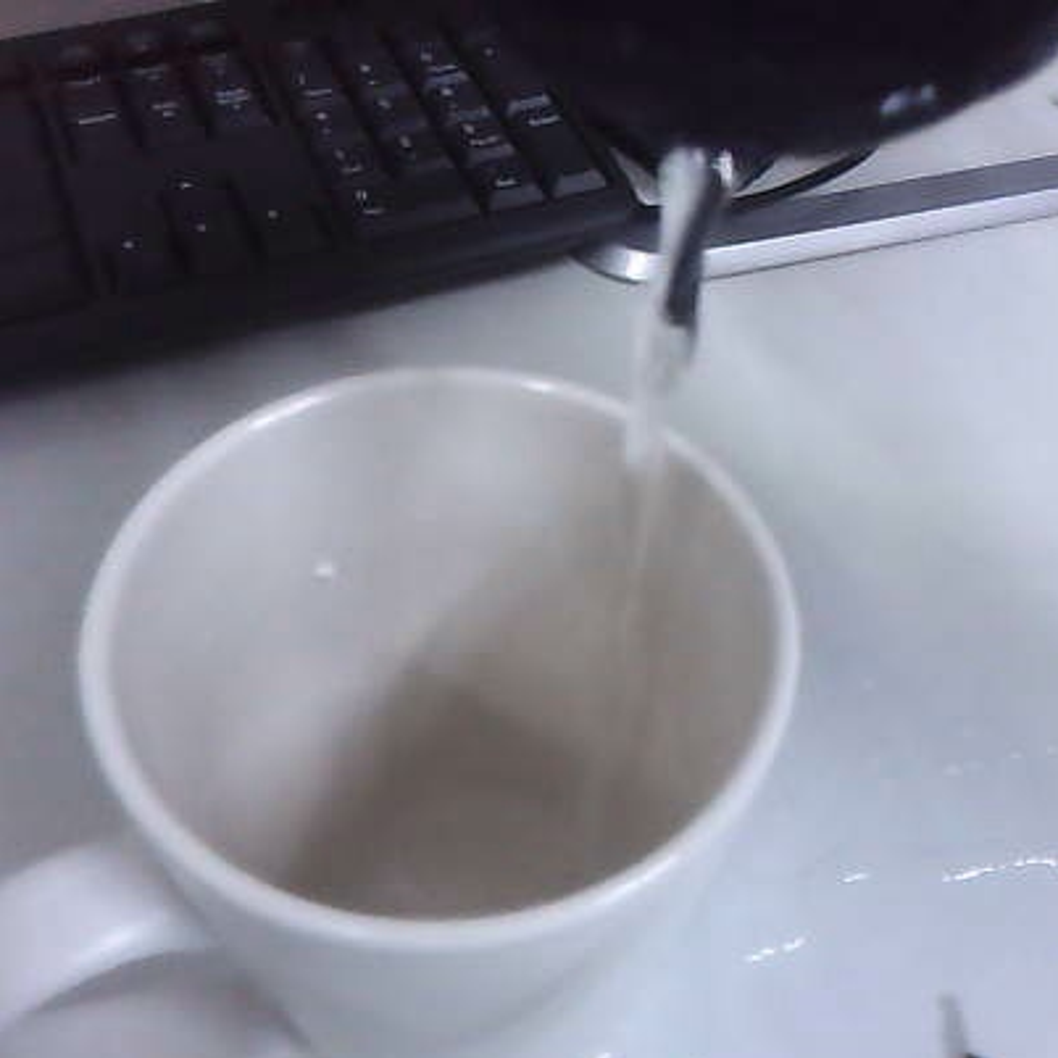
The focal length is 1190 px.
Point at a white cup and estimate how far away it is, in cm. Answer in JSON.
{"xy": [348, 632], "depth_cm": 19.5}
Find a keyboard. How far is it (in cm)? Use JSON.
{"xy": [1, 211], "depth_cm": 32.0}
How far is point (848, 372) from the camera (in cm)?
34.9
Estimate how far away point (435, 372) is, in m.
0.166
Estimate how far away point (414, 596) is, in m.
0.194
